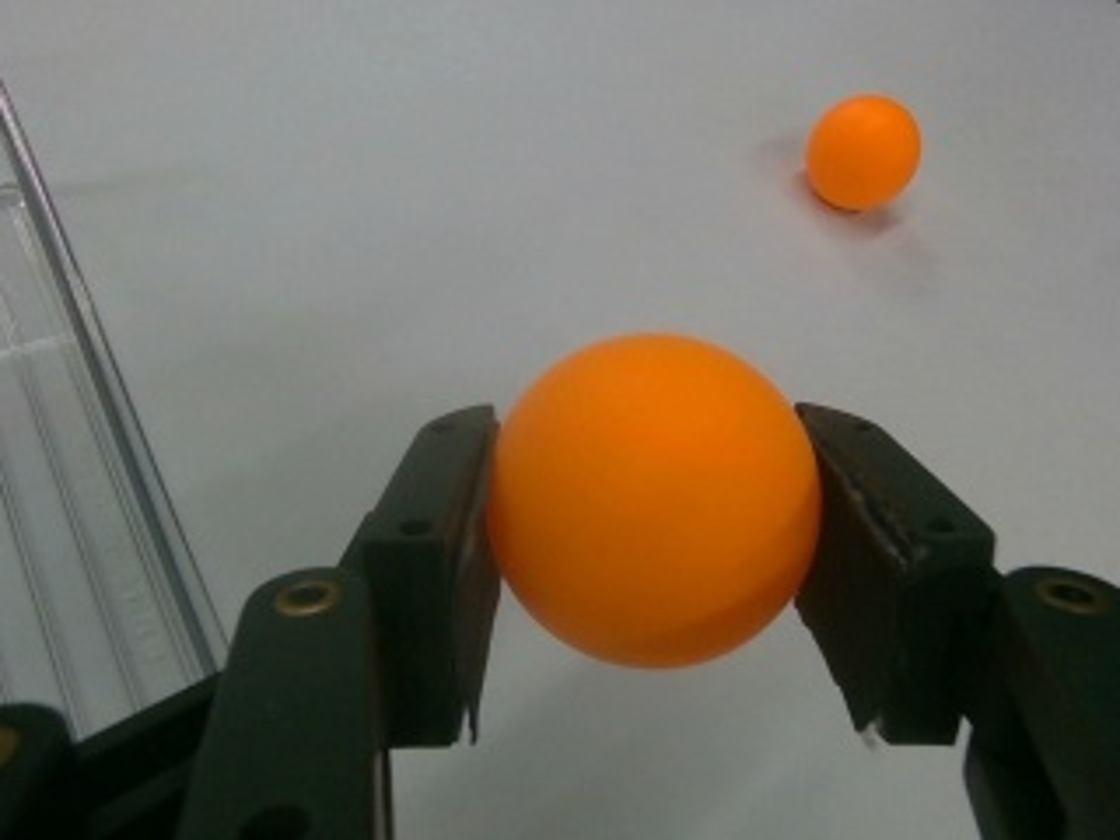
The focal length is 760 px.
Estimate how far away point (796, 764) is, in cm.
16.5
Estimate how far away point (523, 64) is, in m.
0.294
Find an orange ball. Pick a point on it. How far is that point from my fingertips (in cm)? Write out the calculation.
Where the fingertips would meet: at (640, 463), depth ~ 11.2 cm
Orange ball: at (656, 498), depth ~ 7.4 cm
Ahead = object depth - fingertip depth = 7.4 - 11.2 = -3.8 cm
Right of the fingertips ~ -0.2 cm
Down from the fingertips ~ 0.1 cm
Straight-line distance = sqrt(ahead**2 + right**2 + down**2) = sqrt((-3.8)**2 + (-0.2)**2 + 0.1**2) = 3.8 cm
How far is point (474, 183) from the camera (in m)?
0.250
